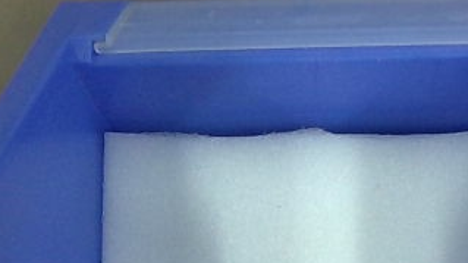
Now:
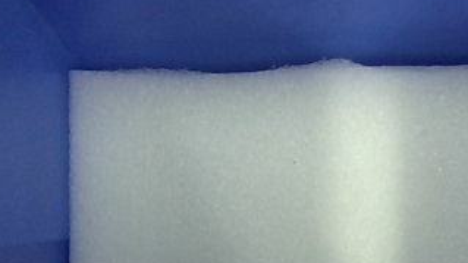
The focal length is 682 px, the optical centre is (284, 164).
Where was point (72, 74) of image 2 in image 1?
[107, 135]
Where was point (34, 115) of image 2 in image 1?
[81, 168]
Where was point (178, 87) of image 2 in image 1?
[189, 147]
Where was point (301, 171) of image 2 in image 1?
[284, 213]
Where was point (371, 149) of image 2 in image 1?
[338, 197]
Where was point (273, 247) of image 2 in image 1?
out of view
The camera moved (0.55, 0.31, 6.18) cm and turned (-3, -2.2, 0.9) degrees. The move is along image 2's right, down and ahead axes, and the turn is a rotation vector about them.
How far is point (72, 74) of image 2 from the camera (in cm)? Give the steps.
Match in image 1: (107, 135)
Lens distortion: small
With the camera's turn undone = (107, 135) rotated by (3, 2.2, -0.9) degrees = (133, 102)
Shift in x = 133 - 72 = 61 px
Pixels from centre = 133 - 284 = -151 px
Depth = (focal length · move right - pixels from centre · move ahead) / shift = (682 · 0.55 - (-151) · 6.18) / 61 = (375.1 - (-933.18)) / 61 = 1308.28 / 61 = 21.4 cm
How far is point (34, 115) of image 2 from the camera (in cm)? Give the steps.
Match in image 1: (81, 168)
Lens distortion: small
With the camera's turn undone = (81, 168) rotated by (3, 2.2, -0.9) degrees = (109, 135)
Shift in x = 109 - 34 = 75 px
Pixels from centre = 109 - 284 = -175 px
Depth = (focal length · move right - pixels from centre · move ahead) / shift = (682 · 0.55 - (-175) · 6.18) / 75 = (375.1 - (-1081.5)) / 75 = 1456.6 / 75 = 19.4 cm
